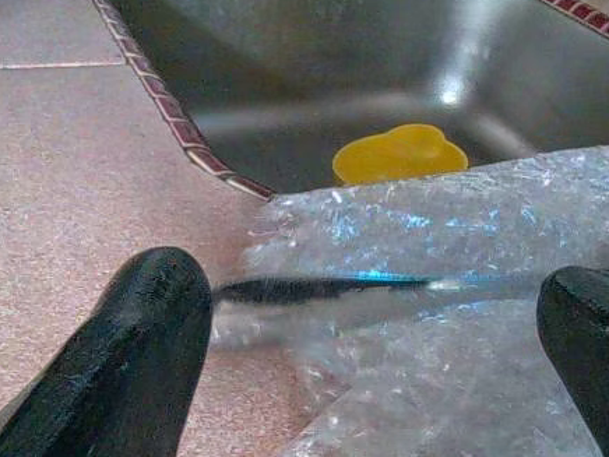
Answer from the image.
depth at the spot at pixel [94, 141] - 8.6 inches.
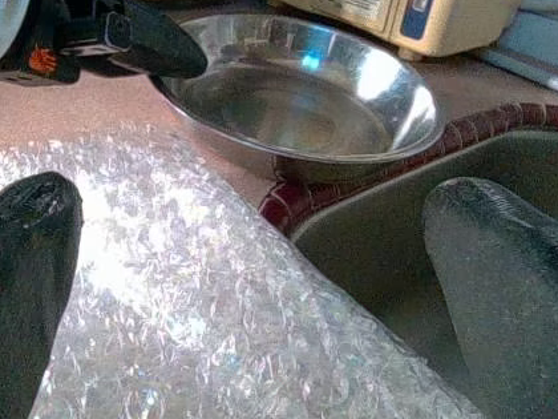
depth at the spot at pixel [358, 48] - 13.6 inches.
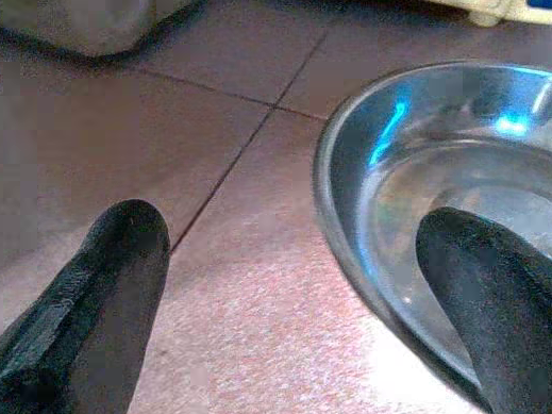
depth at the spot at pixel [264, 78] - 9.0 inches.
